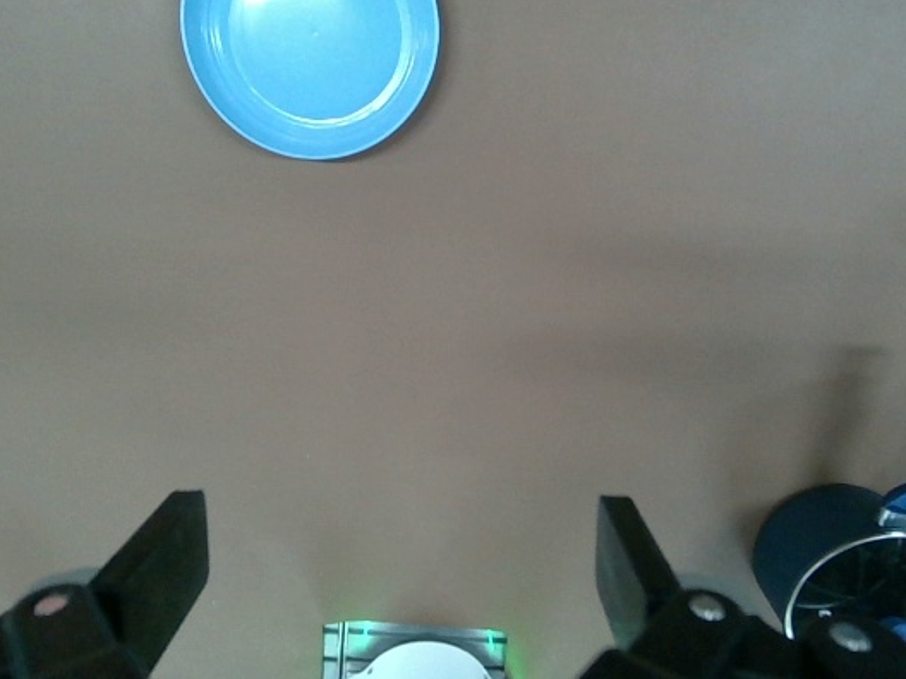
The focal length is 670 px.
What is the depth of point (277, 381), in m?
0.613
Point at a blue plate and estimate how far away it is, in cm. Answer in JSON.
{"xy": [308, 0], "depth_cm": 52.1}
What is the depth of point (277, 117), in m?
0.543
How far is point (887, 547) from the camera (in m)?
0.585
